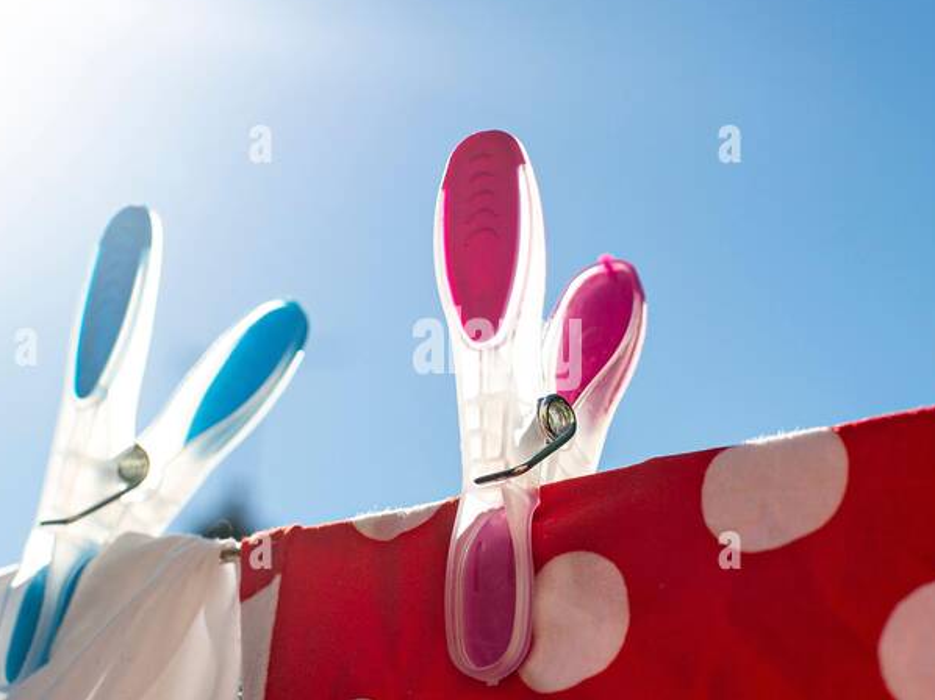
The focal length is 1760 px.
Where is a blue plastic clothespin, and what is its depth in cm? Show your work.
Pixel: (108, 441)
Edges: (2, 685), (157, 213)
Apparent size = sqrt((157 - 2)**2 + (685 - 213)**2) = 497 px
Actual size ~ 7.7 cm
Depth = focal length * actual size / apparent size = 1760 * 7.7 / 497 = 27.3 cm
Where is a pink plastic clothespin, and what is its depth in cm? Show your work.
Pixel: (516, 383)
Edges: (499, 680), (516, 139)
Apparent size = sqrt((516 - 499)**2 + (680 - 139)**2) = 541 px
Actual size ~ 7.5 cm
Depth = focal length * actual size / apparent size = 1760 * 7.5 / 541 = 24.4 cm
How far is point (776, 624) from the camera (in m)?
0.224
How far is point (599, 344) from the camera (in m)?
0.249
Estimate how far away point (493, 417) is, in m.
0.242
